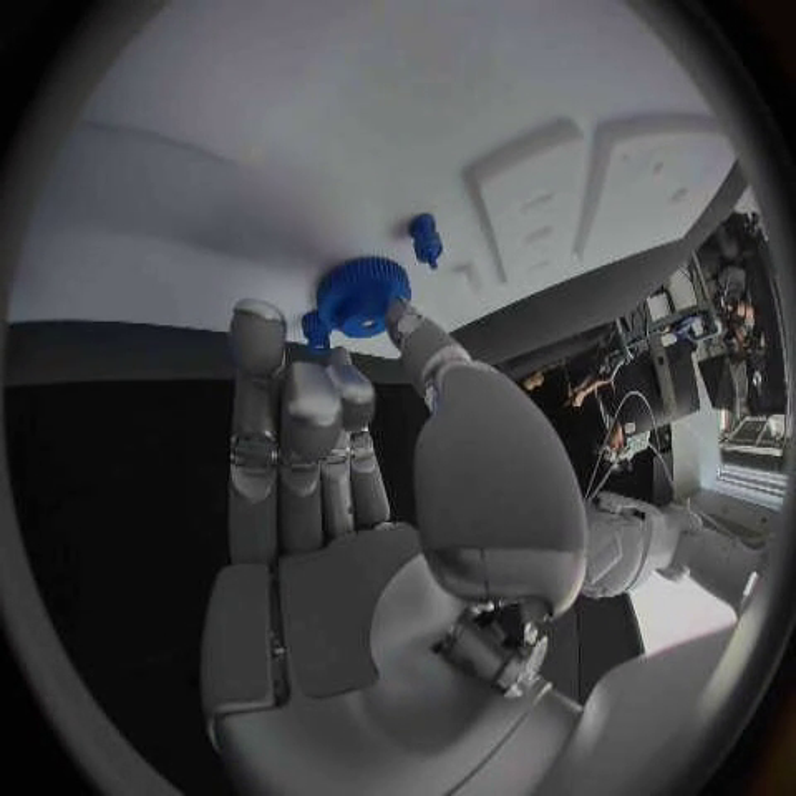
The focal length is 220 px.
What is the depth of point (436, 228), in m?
0.100
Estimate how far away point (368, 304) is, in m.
0.121
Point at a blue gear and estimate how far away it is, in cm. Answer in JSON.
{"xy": [355, 299], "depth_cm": 11.9}
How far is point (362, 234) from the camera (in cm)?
9.4
